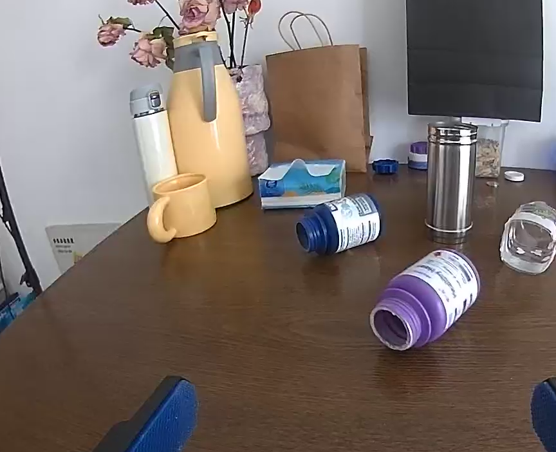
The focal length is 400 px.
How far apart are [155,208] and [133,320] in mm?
185

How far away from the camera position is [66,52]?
3.229 feet

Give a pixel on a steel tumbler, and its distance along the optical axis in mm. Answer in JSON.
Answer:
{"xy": [451, 181], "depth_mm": 446}

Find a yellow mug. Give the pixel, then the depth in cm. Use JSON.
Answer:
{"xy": [181, 207], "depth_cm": 58.1}

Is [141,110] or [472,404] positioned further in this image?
[141,110]

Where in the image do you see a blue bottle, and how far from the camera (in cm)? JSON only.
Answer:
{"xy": [340, 223], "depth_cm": 45.3}

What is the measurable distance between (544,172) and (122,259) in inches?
32.27

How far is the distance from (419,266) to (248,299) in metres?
0.191

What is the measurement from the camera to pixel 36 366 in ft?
1.188

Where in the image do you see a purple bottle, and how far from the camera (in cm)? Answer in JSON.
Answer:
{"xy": [425, 299], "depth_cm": 28.9}

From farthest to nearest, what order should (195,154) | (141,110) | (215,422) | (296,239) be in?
(195,154)
(141,110)
(296,239)
(215,422)

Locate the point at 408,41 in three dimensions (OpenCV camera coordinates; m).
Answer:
(0.215, -0.336, 0.628)

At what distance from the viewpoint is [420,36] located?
2.023 feet

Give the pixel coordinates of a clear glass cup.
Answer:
(530, 238)

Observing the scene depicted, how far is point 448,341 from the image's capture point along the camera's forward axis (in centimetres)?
31.1

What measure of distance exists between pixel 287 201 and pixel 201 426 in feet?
1.363

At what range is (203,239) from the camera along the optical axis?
586 millimetres

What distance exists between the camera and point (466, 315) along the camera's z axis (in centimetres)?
33.8

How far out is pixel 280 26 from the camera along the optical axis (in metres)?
0.788

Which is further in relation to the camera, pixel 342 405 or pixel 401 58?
pixel 401 58

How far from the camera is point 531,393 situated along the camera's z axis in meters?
0.241

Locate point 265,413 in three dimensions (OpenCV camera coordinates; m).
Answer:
(-0.014, 0.140, 0.277)
